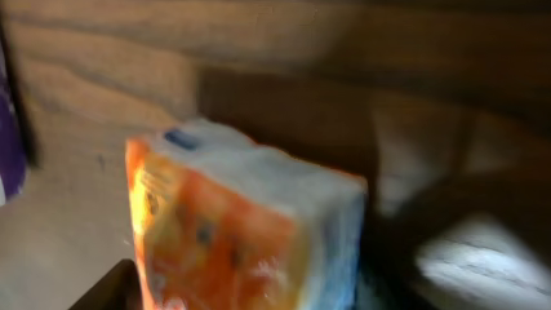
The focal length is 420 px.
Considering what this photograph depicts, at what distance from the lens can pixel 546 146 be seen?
6.8 cm

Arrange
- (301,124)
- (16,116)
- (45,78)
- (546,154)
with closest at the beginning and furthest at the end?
(546,154), (301,124), (45,78), (16,116)

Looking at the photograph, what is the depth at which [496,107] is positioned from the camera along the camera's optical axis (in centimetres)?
7.0

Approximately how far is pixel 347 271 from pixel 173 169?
4.0 cm

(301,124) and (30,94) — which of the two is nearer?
(301,124)

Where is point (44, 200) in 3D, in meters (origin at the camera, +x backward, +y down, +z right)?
(-0.205, 0.024, -0.118)

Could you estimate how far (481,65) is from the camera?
0.069m

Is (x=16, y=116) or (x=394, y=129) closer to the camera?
(x=394, y=129)

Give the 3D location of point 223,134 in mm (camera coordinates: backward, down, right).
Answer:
(-98, -5, -12)

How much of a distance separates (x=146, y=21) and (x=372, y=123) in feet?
0.219

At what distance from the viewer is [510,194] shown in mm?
74

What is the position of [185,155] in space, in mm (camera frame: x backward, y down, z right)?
(-86, 0, -19)

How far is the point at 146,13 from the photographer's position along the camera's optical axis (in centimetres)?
10.8

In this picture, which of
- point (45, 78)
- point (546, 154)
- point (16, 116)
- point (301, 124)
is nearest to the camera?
point (546, 154)

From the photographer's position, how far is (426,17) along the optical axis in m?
0.070

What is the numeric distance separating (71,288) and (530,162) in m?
0.236

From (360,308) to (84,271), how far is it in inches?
6.62

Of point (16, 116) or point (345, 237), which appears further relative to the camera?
point (16, 116)

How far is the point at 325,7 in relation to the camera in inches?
3.12

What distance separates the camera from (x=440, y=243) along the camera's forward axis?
0.086m

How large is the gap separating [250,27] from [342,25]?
0.072 ft

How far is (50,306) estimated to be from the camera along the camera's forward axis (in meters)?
0.271

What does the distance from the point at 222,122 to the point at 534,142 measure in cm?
6.6
